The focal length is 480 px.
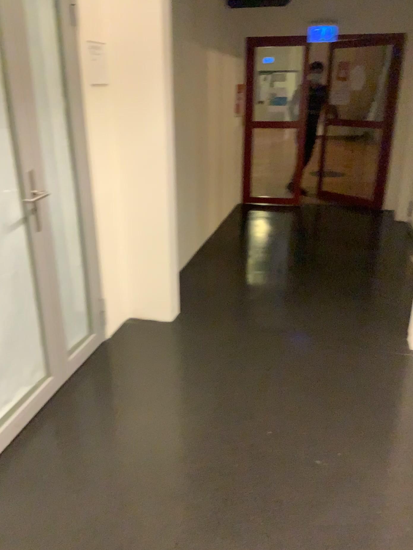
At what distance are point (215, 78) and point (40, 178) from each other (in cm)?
281

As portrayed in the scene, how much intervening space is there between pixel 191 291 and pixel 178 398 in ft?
4.37

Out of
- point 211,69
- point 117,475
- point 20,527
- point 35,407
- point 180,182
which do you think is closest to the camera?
point 20,527

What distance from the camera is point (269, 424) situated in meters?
2.24

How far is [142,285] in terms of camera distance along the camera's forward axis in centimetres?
322

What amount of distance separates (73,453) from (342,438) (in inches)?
47.0

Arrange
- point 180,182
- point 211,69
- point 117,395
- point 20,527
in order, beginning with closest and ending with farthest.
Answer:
point 20,527
point 117,395
point 180,182
point 211,69

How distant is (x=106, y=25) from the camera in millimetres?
2420

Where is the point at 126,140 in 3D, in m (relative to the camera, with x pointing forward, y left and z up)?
(2.78, 0.47, 0.79)

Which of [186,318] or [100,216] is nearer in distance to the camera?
[100,216]

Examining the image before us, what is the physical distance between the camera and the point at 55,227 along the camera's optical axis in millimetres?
2468

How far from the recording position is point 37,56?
226 centimetres

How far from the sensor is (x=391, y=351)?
2836 mm

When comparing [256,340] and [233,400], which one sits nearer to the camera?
[233,400]

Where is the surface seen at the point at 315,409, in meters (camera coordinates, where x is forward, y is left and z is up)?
(2.34, -0.54, -0.66)

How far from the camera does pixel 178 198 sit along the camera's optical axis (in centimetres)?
302

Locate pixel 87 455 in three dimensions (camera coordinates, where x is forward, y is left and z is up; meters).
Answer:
(2.06, 0.51, -0.78)

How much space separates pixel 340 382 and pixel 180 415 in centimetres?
88

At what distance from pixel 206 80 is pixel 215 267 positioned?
1.69 meters

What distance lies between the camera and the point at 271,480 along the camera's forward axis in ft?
6.32

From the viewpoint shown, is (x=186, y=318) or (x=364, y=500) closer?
(x=364, y=500)

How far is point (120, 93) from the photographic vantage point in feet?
8.69

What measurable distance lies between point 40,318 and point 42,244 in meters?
0.37
